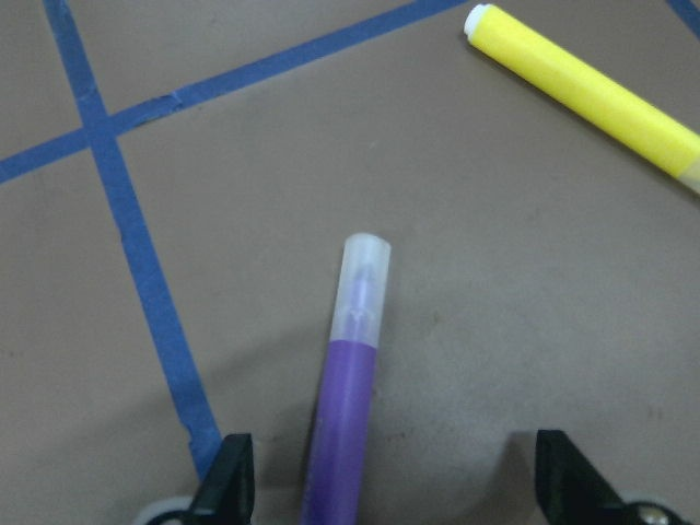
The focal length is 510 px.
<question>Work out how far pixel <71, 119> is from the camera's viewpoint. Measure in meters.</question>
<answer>0.198 meters</answer>
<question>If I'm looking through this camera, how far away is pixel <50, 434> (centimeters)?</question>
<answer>15.9 centimeters</answer>
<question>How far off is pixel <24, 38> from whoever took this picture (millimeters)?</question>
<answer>212 millimeters</answer>
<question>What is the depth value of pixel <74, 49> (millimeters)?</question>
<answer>209 millimeters</answer>
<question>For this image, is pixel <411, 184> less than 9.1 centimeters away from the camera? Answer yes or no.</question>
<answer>no</answer>
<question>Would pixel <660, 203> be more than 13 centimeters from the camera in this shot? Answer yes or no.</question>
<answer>yes</answer>
